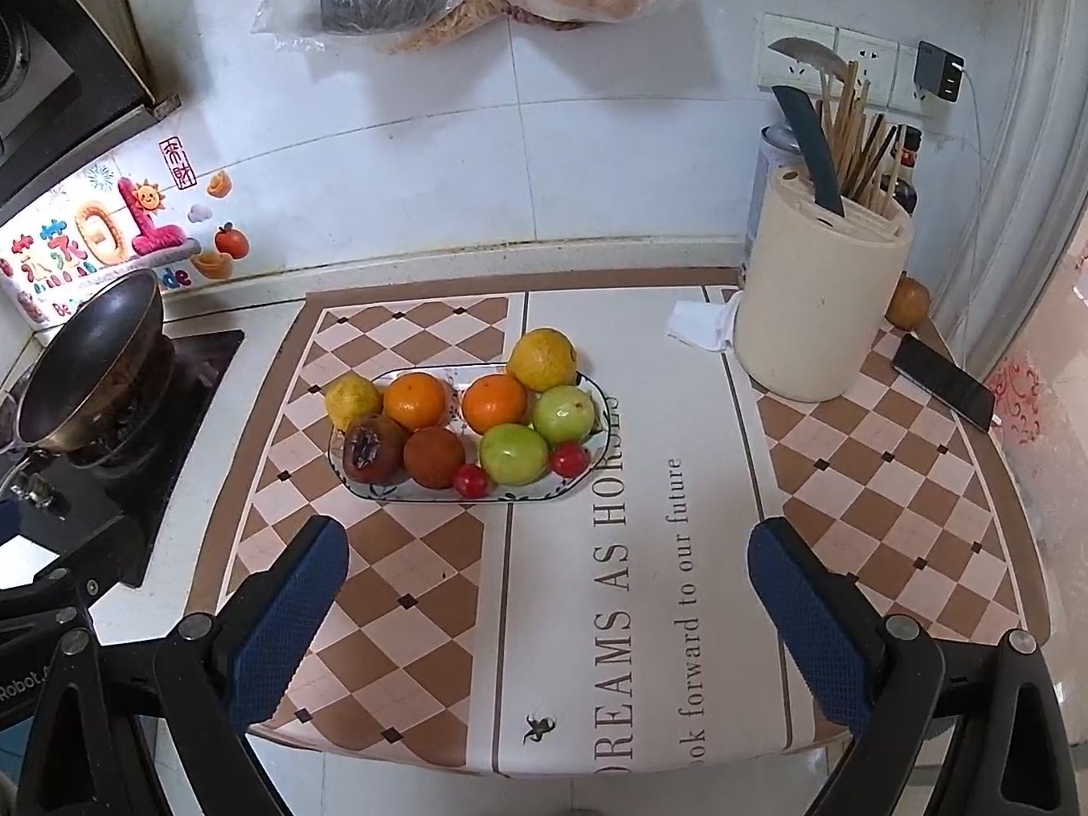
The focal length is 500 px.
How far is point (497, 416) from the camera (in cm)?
45.1
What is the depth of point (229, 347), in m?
0.623
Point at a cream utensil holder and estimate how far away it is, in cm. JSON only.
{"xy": [824, 274], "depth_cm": 37.1}
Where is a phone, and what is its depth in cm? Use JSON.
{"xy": [918, 361], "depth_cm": 49.0}
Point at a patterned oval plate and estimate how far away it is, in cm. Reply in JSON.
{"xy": [458, 375], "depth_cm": 52.1}
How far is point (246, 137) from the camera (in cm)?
48.4
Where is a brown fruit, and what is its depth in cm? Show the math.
Location: (435, 452)
Edge pixels: (417, 483), (449, 430)
Size in the image = √((449 − 417)² + (483 − 430)²) = 62 px
Real size ≈ 5.5 cm
Depth = focal length × real size / size in the image = 500 × 5.5 / 62 = 44.4 cm
